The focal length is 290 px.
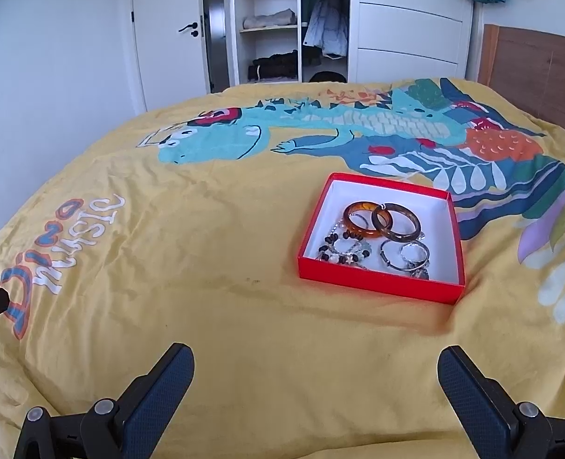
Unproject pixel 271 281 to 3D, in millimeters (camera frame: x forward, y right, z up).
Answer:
(353, -15, -64)

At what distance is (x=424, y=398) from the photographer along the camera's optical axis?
21.1cm

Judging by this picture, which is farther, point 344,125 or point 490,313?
point 344,125

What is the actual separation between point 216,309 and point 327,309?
0.428 feet

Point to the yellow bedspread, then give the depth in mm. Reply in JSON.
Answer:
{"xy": [262, 342], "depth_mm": 285}

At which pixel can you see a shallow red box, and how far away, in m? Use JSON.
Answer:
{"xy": [380, 283], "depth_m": 0.315}

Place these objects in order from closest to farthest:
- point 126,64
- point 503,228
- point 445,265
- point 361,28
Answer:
point 445,265
point 503,228
point 361,28
point 126,64

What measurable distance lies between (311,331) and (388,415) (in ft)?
0.387

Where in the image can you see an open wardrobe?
(290, 15)

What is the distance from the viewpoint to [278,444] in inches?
8.00

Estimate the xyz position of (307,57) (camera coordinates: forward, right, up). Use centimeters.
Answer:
(157.5, 12.5, 108.7)

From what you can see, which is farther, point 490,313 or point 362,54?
point 362,54

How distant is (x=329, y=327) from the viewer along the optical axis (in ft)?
0.936

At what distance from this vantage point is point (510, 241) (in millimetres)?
345

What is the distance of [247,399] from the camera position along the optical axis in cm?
23.7

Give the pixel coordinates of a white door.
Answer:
[165, 29]

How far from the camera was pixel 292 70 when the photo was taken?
1.646m

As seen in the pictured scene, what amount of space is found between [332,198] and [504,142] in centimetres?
51.3

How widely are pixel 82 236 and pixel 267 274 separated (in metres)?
0.399

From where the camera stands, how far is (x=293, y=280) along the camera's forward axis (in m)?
0.351

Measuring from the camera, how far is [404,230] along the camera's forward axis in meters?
0.409
